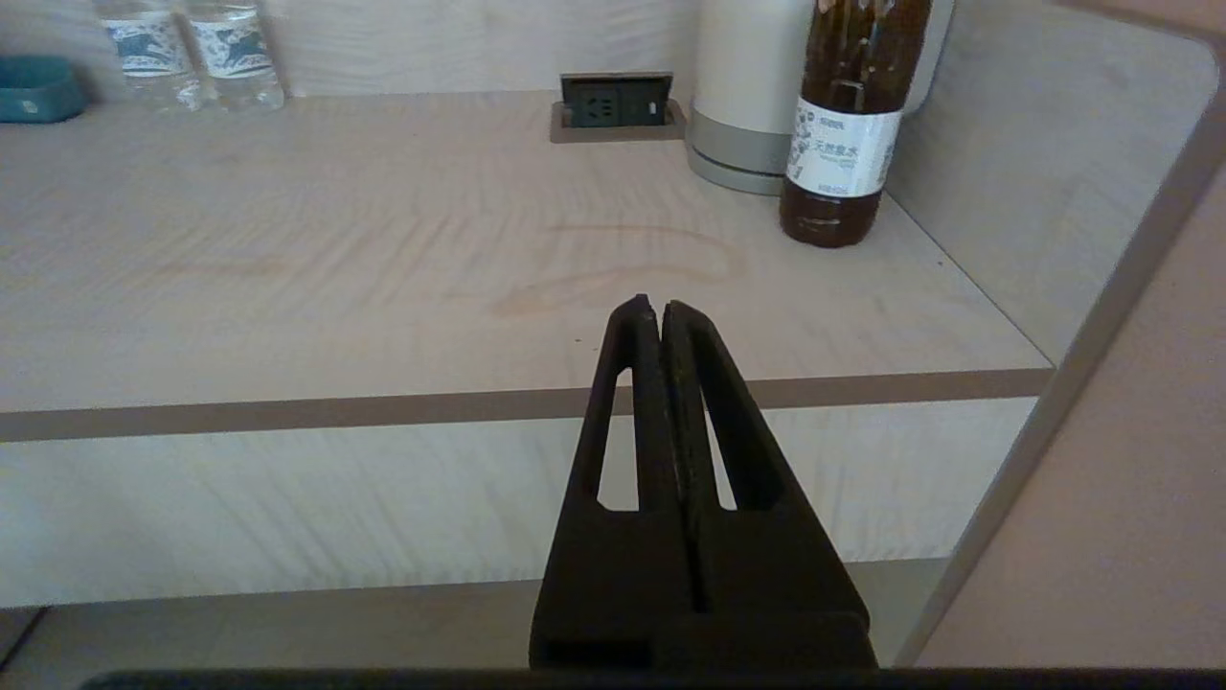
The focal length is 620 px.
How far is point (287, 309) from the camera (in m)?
0.362
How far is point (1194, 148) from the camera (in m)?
0.242
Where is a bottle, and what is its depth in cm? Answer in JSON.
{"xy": [866, 34], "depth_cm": 32.4}
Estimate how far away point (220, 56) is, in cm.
59.4
